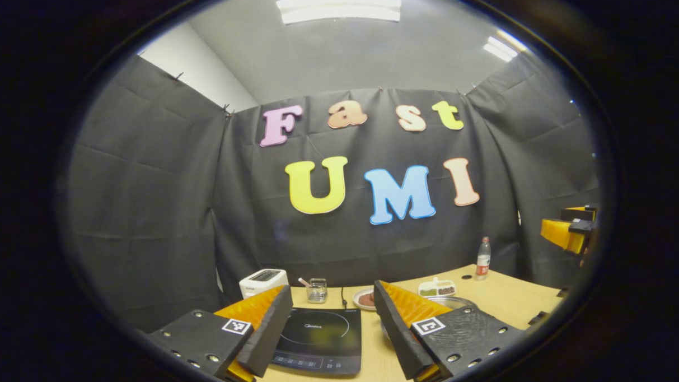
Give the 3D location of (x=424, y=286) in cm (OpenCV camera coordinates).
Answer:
(39.2, 48.6, 63.6)

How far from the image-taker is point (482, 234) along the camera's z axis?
79.5 centimetres

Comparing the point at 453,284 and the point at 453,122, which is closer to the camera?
the point at 453,284

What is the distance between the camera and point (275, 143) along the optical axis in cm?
104.4

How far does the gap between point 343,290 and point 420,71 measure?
8.703ft

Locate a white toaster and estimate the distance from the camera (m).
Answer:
(263, 282), 0.544 m

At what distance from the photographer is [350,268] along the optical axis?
2.812 ft

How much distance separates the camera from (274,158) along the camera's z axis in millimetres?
1009

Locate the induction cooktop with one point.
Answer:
(319,339)

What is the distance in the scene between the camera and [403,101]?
106.8 cm

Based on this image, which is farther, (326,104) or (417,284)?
(326,104)

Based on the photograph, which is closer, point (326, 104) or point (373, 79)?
point (326, 104)

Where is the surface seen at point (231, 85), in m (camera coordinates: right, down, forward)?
(-1.294, -1.486, 1.513)

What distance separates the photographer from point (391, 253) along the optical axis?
0.851 metres

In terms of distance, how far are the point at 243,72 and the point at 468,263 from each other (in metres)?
3.111

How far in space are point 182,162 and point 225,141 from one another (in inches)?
15.98

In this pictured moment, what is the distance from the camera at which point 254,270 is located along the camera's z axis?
859 millimetres

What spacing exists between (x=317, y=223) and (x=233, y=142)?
2.864ft

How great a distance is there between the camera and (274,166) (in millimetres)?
996
